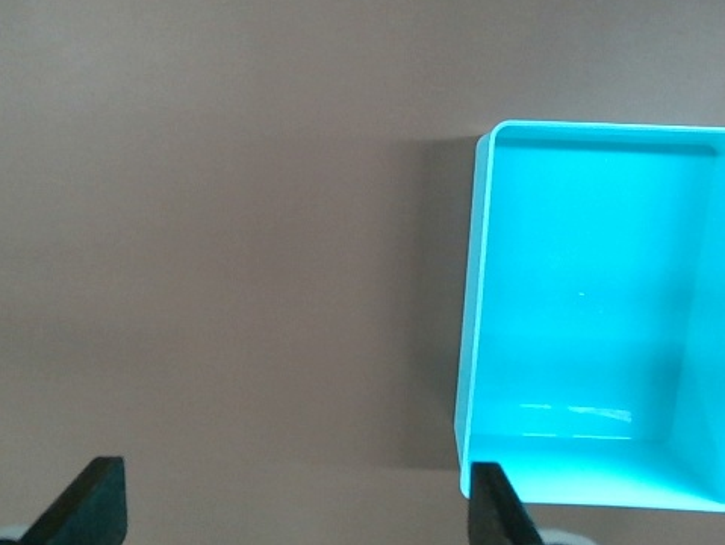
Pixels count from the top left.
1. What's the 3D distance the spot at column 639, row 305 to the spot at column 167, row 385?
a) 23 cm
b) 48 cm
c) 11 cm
b) 48 cm
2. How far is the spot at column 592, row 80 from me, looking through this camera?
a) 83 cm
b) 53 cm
b) 53 cm
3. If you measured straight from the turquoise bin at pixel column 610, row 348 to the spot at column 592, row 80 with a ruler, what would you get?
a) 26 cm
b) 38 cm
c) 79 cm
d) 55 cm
a) 26 cm
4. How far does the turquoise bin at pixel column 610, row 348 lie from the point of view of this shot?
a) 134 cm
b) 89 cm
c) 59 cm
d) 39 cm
c) 59 cm
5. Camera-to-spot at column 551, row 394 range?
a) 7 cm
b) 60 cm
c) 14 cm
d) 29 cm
b) 60 cm
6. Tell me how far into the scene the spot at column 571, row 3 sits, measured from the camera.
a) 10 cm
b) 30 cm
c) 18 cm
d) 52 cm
d) 52 cm
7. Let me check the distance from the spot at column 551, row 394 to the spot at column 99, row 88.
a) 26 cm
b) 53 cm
b) 53 cm
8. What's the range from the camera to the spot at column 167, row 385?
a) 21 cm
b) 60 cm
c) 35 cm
b) 60 cm
